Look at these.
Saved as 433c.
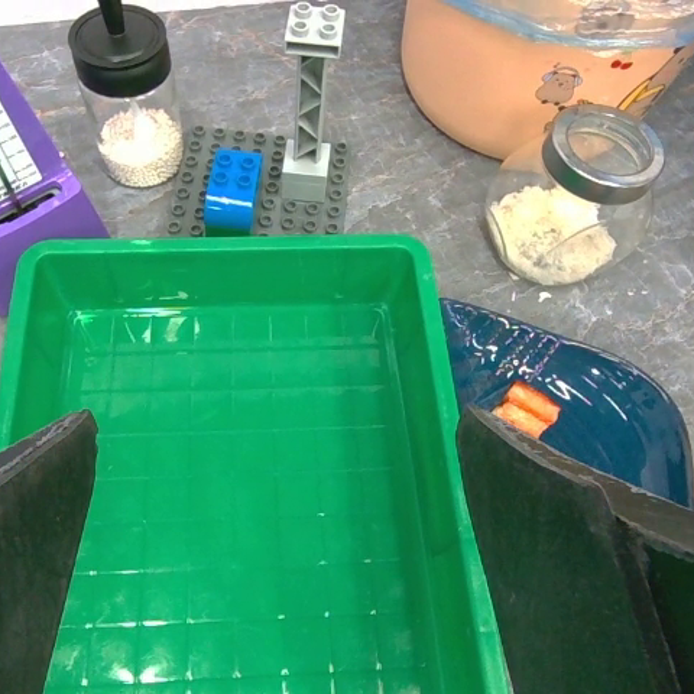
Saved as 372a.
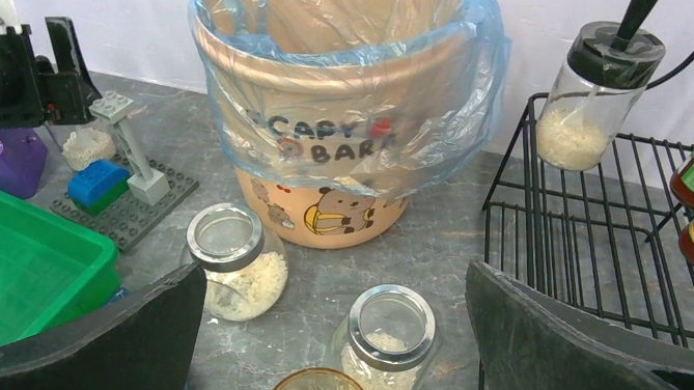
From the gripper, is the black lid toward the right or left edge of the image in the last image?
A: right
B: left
A
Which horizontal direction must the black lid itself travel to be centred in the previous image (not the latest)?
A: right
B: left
A
